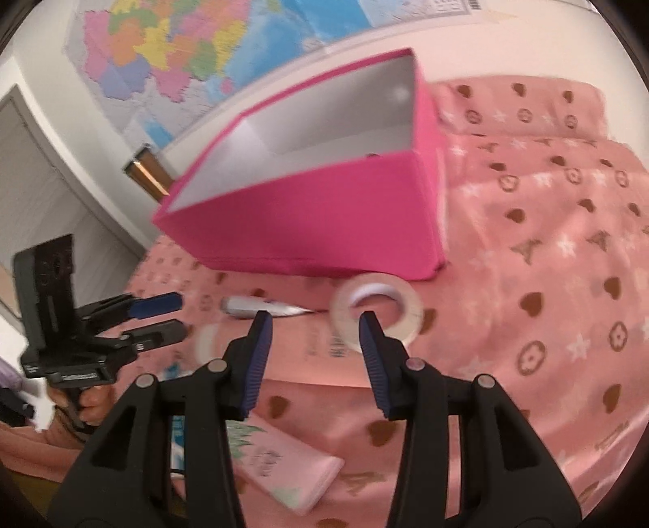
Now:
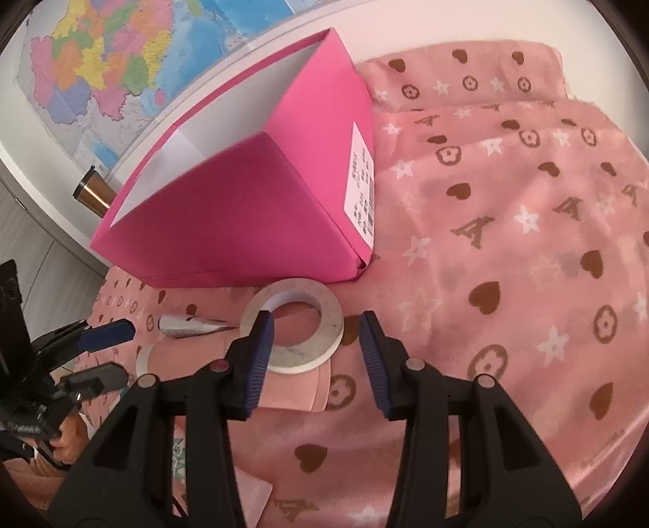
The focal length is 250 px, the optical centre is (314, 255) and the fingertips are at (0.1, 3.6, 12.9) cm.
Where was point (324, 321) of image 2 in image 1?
[407, 312]
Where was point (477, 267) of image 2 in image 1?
[527, 279]
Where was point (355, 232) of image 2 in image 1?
[439, 240]
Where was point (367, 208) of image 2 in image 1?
[445, 220]
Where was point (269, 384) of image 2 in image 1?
[348, 365]
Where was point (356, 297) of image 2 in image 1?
[431, 294]
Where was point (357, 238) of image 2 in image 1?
[440, 245]
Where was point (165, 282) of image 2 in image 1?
[227, 265]
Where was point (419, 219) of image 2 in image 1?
[484, 235]
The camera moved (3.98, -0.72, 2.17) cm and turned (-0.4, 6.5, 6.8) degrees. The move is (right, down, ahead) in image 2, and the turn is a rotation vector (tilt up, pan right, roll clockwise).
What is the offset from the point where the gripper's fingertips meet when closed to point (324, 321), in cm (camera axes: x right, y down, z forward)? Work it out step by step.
Match in image 1: (407, 312)
Lens distortion: too large to triangulate
Depth: about 13.1 cm
Right of the camera = (x - centre x) * depth / focal length = (324 - 314) * 13.1 / 250 = 0.5 cm
Down from the camera = (y - centre y) * depth / focal length = (321 - 255) * 13.1 / 250 = 3.5 cm
Offset = (right, down, depth) - fingertips = (0.5, 3.5, 13.1) - (0.1, 3.6, 12.9) = (0.4, -0.1, 0.2) cm
Between the fingers? yes
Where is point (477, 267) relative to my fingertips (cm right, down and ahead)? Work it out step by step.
Match in image 1: (527, 279)
Lens distortion: too large to triangulate
Depth: about 11.4 cm
Right of the camera: about 8.8 cm
Down from the camera: about 0.7 cm
Offset = (right, down, depth) - fingertips = (8.8, 0.7, 11.4) - (0.1, 3.6, 12.9) = (8.7, -2.9, -1.5) cm
Between the fingers? no
